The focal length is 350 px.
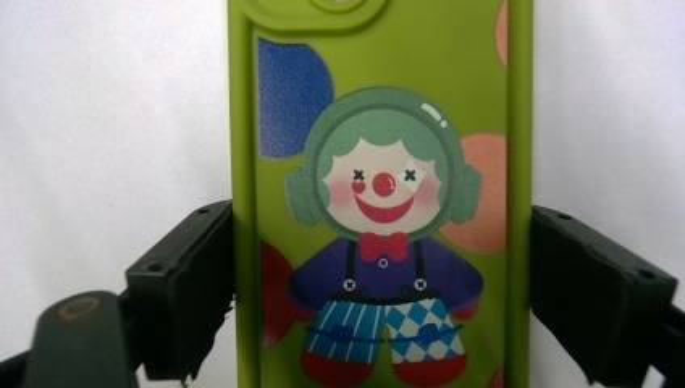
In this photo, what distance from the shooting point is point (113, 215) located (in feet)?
0.326

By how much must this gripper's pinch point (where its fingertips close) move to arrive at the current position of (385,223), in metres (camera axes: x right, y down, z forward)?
(0.001, 0.000, -0.035)

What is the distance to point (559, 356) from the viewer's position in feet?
0.282

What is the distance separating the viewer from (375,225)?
78 millimetres

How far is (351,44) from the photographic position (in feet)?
0.249

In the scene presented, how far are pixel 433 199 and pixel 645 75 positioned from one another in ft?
0.243

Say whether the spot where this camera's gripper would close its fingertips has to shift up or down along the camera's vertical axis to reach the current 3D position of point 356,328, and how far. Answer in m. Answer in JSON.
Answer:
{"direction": "down", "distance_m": 0.024}

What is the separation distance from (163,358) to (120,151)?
0.212 feet

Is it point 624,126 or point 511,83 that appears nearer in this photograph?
point 511,83

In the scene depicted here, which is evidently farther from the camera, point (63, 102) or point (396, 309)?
point (63, 102)

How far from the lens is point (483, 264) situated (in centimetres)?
7.8

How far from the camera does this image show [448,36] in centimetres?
7.5

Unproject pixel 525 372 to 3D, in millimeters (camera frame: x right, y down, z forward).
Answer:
(42, 41, 79)

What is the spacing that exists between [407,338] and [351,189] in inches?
1.40

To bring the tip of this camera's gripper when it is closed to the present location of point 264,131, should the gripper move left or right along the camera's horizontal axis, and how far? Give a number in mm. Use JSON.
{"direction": "left", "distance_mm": 26}

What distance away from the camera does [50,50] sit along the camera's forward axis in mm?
99

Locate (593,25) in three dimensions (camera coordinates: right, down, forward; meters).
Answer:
(0.069, -0.046, 0.096)

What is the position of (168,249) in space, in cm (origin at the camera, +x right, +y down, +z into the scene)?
(-3.2, 1.0, 6.4)

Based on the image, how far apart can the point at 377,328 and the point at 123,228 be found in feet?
0.249

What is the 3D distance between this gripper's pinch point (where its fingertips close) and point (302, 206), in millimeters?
39

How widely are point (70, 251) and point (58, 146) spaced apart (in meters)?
0.030

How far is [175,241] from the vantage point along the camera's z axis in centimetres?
6.7

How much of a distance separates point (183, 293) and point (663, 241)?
0.400 feet

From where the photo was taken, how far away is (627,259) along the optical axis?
0.061 metres
